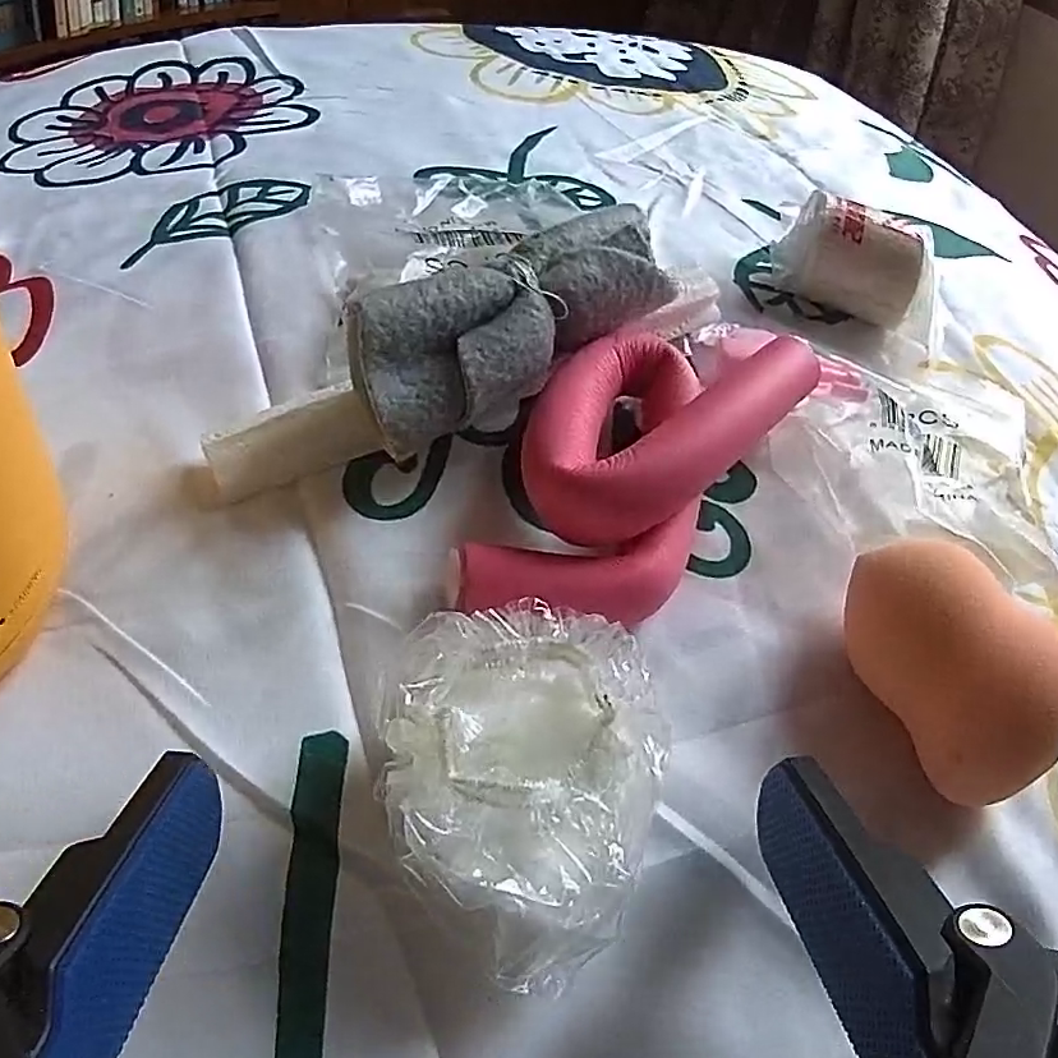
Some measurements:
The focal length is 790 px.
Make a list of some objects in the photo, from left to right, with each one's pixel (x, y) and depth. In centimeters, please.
- gray felt roll: [431, 355], 15.1 cm
- clear plastic wrapped object: [527, 745], 10.3 cm
- pink foam hair curler: [640, 501], 14.0 cm
- white bandage roll: [854, 258], 21.0 cm
- clear plastic package: [887, 312], 21.8 cm
- clear plastic package: [895, 459], 16.2 cm

